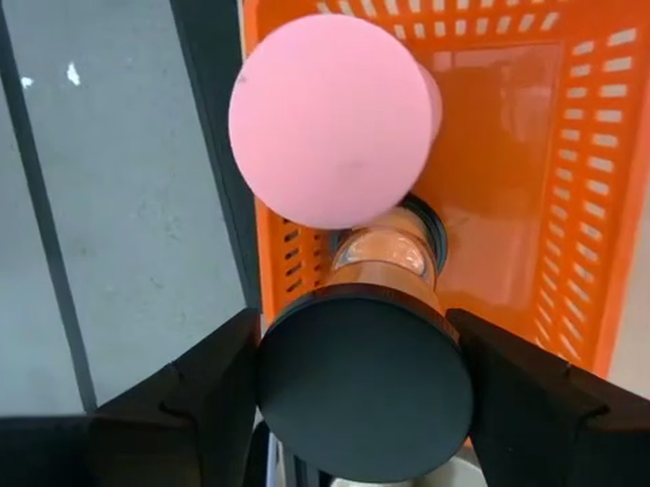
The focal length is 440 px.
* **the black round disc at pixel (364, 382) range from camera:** 8.1 cm.
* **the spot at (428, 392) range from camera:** 7.9 cm.
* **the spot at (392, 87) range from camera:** 7.6 cm.
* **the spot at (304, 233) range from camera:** 16.0 cm.
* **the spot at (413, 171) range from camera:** 8.0 cm.
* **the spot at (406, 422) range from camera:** 8.0 cm.
